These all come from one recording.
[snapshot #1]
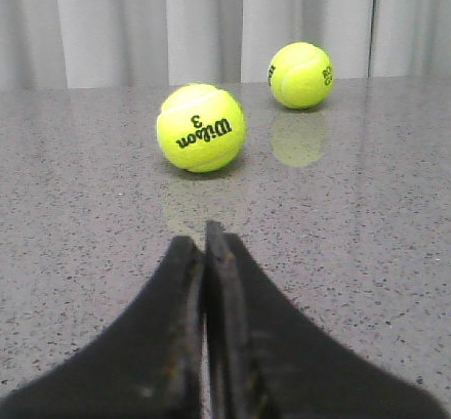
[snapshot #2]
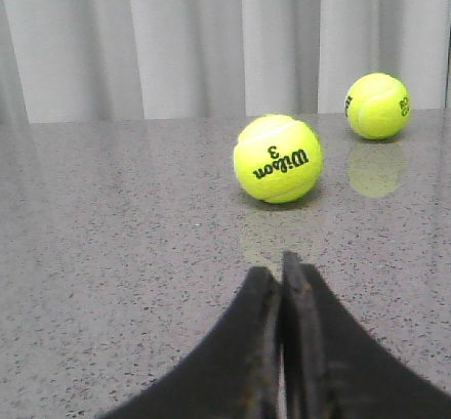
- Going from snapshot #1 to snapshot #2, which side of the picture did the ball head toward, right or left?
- Right.
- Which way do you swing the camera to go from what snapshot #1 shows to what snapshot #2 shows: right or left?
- Left.
